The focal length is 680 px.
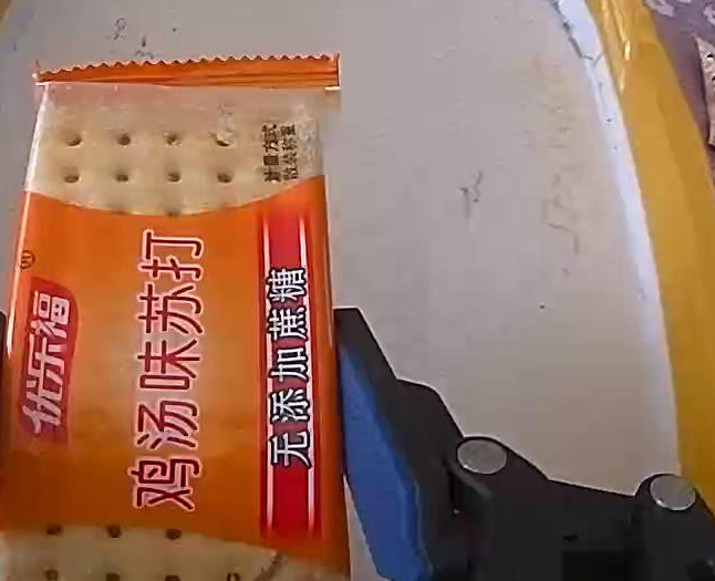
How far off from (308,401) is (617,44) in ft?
0.73

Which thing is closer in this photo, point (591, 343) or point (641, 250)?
point (591, 343)

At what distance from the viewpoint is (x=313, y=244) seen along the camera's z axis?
119 millimetres

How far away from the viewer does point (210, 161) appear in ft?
0.39

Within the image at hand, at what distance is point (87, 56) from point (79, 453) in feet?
0.46

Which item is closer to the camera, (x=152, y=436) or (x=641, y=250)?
(x=152, y=436)

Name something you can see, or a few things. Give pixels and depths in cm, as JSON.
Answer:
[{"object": "tray", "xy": [659, 131], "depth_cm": 23.3}]

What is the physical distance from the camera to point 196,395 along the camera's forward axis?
0.10 m

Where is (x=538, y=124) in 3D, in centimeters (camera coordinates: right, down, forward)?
(7.1, -5.9, 25.0)

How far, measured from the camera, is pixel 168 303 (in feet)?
0.35

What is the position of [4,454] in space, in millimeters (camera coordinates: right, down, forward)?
(-51, 27, 92)

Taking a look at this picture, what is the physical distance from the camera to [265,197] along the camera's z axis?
12.0 cm

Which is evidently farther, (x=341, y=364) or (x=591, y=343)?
(x=591, y=343)

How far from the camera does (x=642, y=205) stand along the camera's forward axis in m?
0.24

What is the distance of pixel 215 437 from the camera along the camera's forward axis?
0.335 ft

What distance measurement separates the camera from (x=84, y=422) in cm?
9.8
